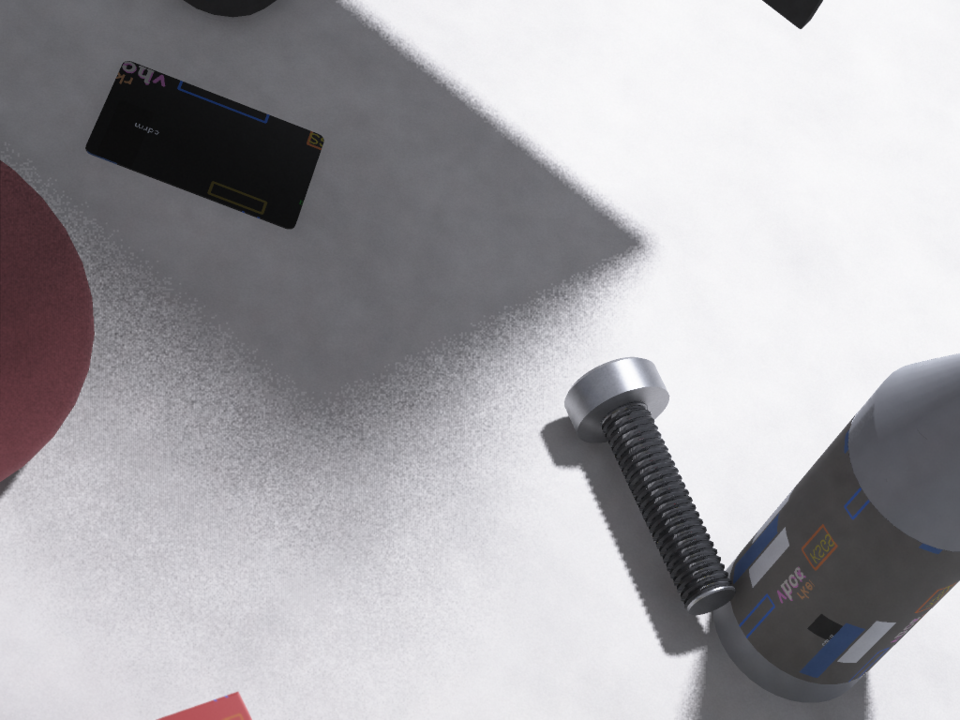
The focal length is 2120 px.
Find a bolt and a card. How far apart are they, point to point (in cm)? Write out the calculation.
Bolt: at (651, 472), depth ≈ 78.1 cm
Card: at (206, 144), depth ≈ 83.7 cm
Gap in the image plane ≈ 21.3 cm
Depth gap = 83.7 − 78.1 = 5.6 cm
Distance = √(gap in the image plane² + depth gap²) = √(21.3² + 5.6²) = 22.0 cm
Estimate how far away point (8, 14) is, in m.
0.843
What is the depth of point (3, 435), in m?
0.710
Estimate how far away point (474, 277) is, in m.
0.844
